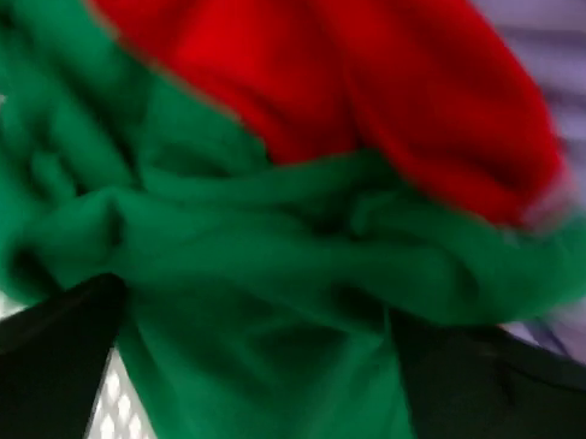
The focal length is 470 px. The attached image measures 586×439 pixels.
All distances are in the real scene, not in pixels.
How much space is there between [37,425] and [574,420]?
9.5 centimetres

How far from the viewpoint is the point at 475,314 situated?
0.332 ft

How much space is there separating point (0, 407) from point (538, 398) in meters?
0.087

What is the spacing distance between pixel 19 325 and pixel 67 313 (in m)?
0.013

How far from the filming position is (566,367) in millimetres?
80

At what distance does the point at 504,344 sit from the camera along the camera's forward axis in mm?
91

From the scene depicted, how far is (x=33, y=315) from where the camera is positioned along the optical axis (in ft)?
0.332

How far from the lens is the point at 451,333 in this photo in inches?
3.87

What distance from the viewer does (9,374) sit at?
82 mm

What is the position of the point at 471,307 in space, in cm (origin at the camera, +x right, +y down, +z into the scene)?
(3.8, 1.9, 10.1)

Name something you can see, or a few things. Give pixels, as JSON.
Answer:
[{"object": "red t-shirt", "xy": [309, 49]}, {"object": "lilac t-shirt", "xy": [574, 61]}, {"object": "crumpled green t-shirt", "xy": [249, 302]}]

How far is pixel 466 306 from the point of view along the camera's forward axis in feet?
0.334

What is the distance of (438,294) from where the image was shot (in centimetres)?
10.3

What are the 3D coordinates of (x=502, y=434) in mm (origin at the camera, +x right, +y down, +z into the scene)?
(34, 34, 75)
